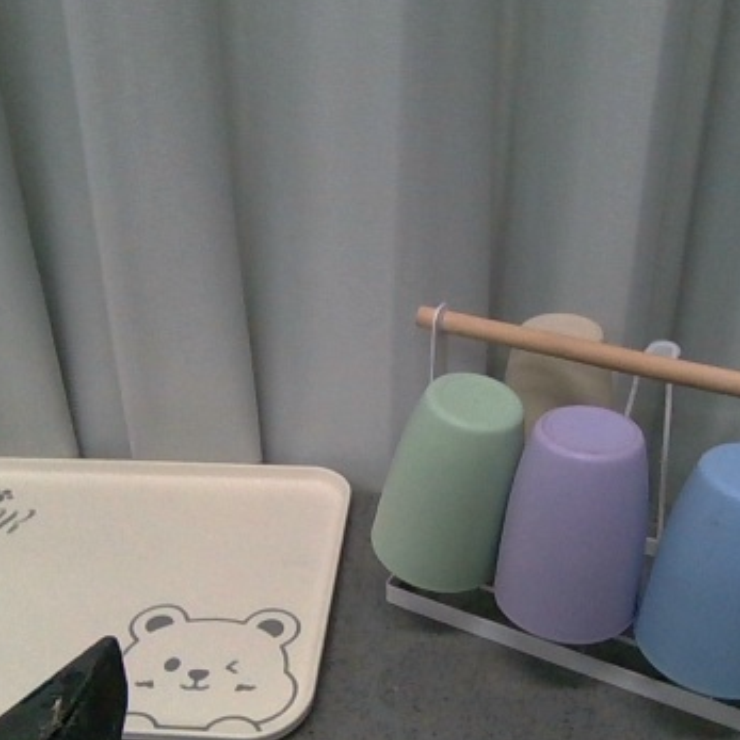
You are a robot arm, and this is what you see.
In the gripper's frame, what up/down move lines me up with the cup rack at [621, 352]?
Down by 10.9 cm.

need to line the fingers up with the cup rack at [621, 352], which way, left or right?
Right.

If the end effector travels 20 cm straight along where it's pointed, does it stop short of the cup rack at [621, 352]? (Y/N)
Y.

